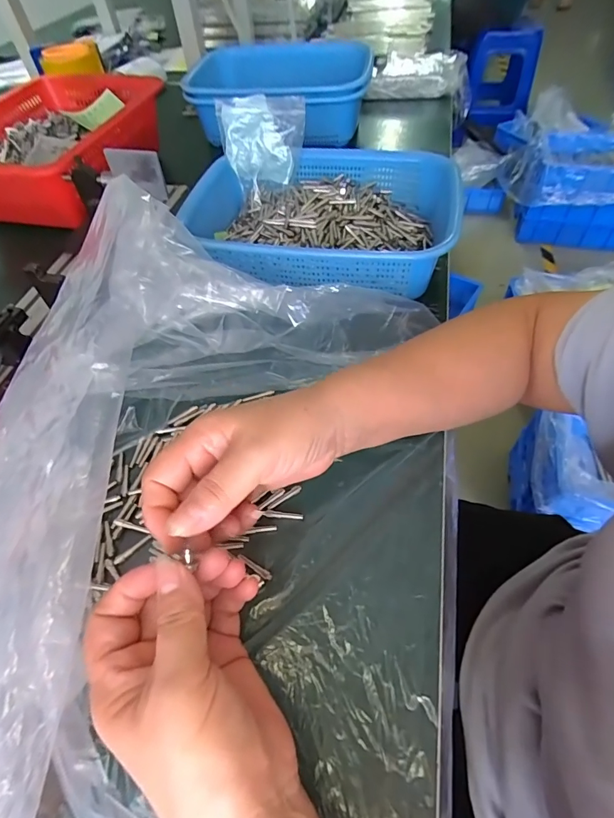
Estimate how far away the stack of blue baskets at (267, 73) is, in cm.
70.3
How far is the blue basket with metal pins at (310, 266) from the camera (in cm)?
46.4
